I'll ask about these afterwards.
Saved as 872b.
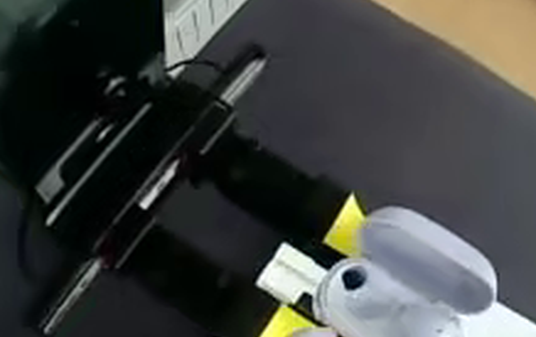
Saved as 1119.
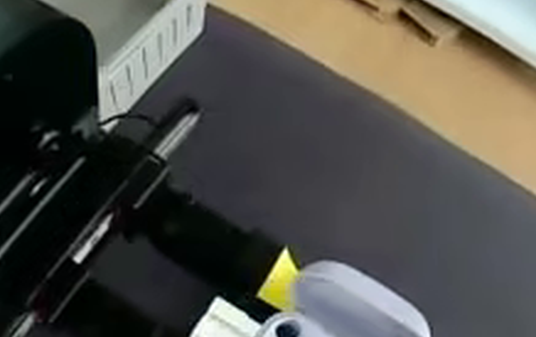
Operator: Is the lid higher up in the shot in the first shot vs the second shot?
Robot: yes
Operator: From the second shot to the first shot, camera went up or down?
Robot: down
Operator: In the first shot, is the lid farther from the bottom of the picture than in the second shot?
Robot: yes
